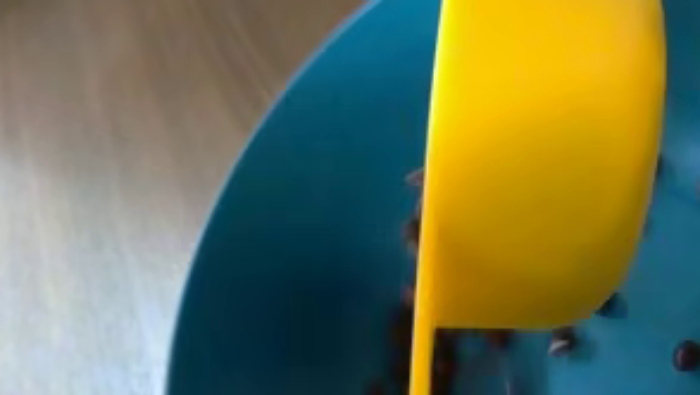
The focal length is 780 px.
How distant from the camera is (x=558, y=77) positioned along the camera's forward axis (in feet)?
0.305

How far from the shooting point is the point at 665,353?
183 mm

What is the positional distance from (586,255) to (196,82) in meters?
0.417

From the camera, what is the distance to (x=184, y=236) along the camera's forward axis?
42.0 centimetres

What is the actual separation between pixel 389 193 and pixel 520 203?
0.144 metres

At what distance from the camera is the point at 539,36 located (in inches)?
3.71

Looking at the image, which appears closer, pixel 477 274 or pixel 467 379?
pixel 477 274

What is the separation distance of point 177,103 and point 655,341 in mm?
364

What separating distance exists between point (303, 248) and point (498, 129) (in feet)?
0.460

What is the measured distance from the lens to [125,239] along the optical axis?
0.461m

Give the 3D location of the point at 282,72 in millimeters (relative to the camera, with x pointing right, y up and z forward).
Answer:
(-35, 67, 424)

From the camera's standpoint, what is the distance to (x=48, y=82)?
0.652 m

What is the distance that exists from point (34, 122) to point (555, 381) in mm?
537

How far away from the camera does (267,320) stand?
0.714ft

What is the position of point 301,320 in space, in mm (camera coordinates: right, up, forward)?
(-13, -35, 223)

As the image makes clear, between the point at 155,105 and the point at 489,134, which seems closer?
the point at 489,134

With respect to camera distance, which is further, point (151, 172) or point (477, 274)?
point (151, 172)

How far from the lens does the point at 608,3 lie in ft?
0.318

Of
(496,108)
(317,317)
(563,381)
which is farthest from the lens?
(317,317)

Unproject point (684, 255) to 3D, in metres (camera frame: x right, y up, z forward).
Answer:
(0.085, -0.015, 0.188)

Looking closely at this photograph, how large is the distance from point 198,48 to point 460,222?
433mm

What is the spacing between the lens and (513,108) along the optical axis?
0.304 feet

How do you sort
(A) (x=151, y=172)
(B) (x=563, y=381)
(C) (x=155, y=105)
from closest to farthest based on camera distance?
(B) (x=563, y=381) → (A) (x=151, y=172) → (C) (x=155, y=105)
